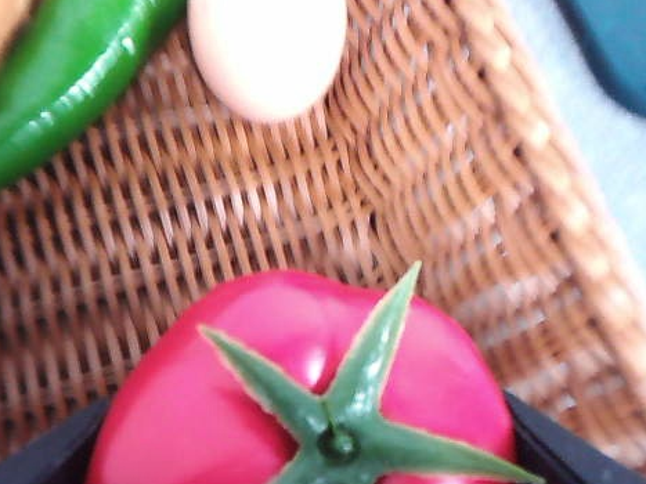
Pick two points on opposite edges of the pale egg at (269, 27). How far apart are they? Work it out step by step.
Actual size ≈ 4.4 cm
Endpoints: (188, 27), (346, 27)
Size in the image = 346 − 188 = 158 px
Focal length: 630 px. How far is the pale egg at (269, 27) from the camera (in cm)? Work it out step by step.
Distance from the camera = focal length × actual size ÷ size in the image = 630 × 4.4 ÷ 158 = 17.5 cm
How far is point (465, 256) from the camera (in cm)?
16.3
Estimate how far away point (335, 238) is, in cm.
18.9
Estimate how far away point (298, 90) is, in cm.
17.3
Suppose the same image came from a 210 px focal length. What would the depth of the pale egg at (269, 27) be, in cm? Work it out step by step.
Distance from the camera = focal length × actual size ÷ size in the image = 210 × 4.4 ÷ 158 = 5.8 cm
